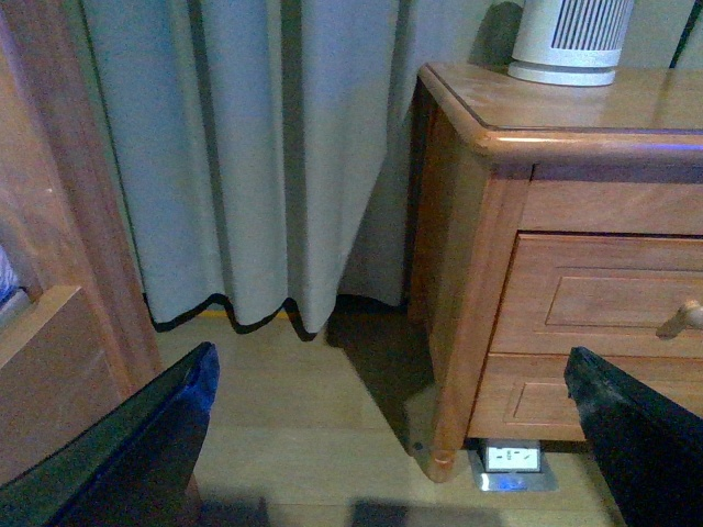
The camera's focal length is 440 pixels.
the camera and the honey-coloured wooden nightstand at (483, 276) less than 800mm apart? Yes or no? Yes.
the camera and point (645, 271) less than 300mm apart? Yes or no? No.
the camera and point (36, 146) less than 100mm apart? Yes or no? No.
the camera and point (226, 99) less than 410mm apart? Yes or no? No.
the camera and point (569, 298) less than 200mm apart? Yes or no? No.
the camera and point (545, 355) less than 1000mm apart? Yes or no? Yes.
